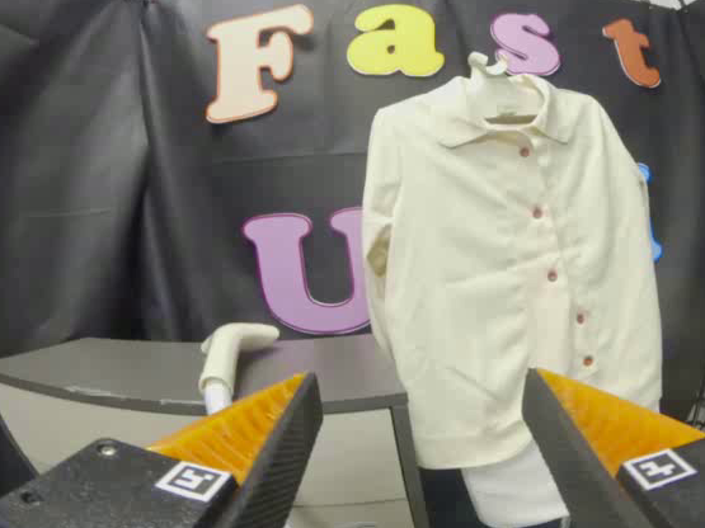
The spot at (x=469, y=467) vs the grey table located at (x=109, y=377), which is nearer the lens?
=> grey table located at (x=109, y=377)
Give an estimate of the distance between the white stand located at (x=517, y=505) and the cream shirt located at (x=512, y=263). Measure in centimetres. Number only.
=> 39.7
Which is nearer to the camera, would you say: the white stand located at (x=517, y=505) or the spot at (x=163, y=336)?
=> white stand located at (x=517, y=505)
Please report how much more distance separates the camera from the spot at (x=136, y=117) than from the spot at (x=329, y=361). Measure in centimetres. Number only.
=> 26.2
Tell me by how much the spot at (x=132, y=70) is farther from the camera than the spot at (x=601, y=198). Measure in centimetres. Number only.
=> 24.7
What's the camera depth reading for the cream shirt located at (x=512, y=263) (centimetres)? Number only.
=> 50.3
